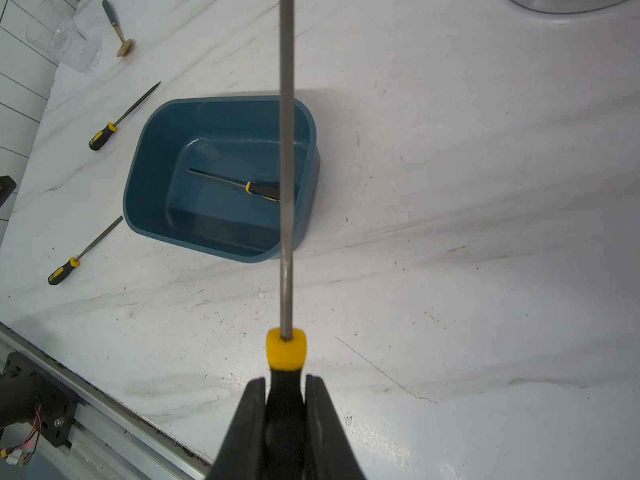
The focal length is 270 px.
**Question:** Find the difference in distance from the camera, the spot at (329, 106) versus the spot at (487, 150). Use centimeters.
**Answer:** 5.5 cm

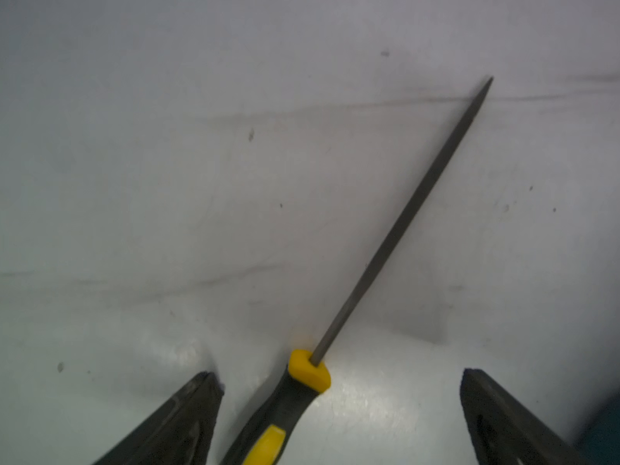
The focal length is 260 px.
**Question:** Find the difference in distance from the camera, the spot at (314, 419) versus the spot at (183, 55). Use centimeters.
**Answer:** 2.2 cm

